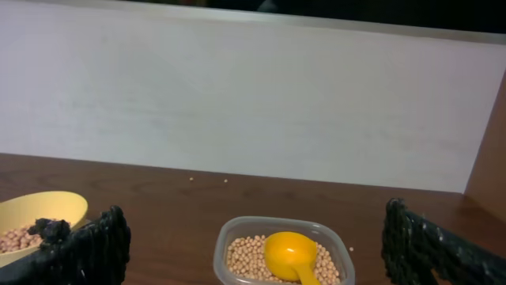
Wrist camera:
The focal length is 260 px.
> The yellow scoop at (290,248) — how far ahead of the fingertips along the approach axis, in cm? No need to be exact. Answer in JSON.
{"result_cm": 16}
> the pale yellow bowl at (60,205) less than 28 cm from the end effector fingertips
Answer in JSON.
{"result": false}
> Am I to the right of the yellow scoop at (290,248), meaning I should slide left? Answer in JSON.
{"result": false}
